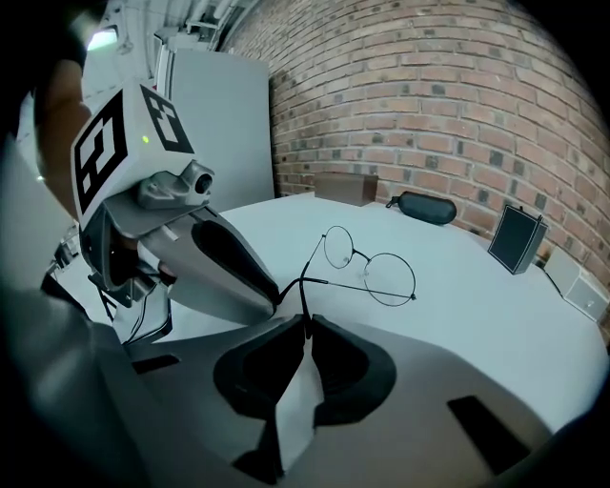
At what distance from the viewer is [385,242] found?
249 millimetres

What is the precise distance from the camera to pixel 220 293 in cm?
7.9

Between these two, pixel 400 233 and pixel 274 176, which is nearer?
pixel 400 233

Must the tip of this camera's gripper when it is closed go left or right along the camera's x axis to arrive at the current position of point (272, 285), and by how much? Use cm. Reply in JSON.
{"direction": "left", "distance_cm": 2.7}

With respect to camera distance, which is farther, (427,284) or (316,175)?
(316,175)

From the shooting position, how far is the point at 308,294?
0.515ft

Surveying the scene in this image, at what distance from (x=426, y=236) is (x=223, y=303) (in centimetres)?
36.7

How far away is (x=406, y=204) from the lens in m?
0.352

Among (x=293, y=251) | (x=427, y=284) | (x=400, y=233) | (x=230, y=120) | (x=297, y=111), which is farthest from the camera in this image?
(x=297, y=111)

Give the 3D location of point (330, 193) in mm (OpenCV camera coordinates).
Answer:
(80, -185, 493)

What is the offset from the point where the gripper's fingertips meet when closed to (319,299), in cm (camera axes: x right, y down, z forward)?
(2.0, 0.7, 4.5)

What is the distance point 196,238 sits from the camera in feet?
0.275

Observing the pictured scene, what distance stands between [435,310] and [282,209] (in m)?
0.417

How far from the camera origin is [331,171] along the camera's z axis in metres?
0.592

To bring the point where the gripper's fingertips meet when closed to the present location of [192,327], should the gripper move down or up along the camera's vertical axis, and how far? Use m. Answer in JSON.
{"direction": "down", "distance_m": 0.039}

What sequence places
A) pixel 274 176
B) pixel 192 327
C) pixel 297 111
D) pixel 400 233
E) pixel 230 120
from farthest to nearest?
pixel 274 176 → pixel 297 111 → pixel 230 120 → pixel 400 233 → pixel 192 327

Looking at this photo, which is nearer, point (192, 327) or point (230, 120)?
point (192, 327)

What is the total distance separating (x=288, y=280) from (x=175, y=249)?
0.130 metres

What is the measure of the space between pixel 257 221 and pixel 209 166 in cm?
47.0

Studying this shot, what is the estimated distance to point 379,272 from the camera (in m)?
0.183

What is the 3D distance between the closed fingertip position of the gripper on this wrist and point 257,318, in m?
0.032

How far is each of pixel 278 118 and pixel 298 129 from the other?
0.195 m

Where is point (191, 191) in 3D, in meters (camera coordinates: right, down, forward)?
(-0.089, -0.041, 0.088)

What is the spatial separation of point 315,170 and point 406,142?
1.357ft

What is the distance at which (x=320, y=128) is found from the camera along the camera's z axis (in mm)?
531

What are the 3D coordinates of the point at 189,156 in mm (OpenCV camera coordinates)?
(-89, -66, 80)

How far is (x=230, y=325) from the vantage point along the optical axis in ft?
0.431
